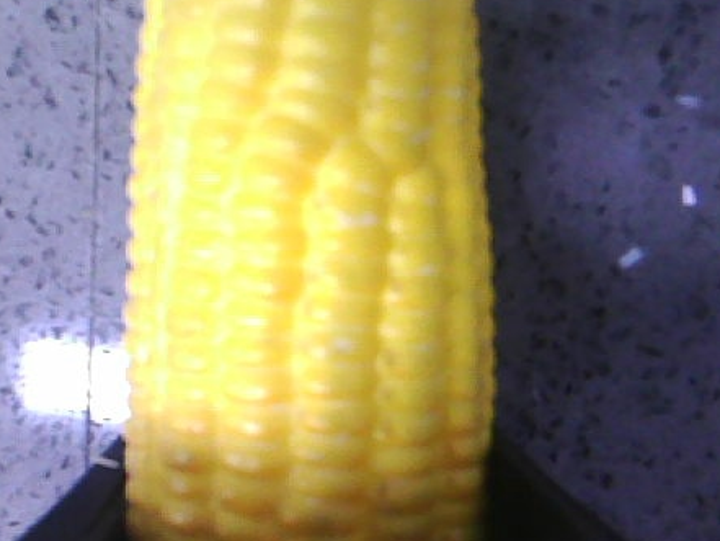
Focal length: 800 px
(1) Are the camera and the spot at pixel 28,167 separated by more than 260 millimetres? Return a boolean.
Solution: false
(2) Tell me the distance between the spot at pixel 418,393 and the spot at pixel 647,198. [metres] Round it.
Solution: 0.06
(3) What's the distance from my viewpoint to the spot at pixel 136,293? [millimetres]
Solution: 98
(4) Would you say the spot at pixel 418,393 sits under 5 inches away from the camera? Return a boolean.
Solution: true
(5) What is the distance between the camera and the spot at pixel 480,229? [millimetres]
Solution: 104
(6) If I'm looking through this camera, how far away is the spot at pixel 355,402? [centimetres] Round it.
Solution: 9
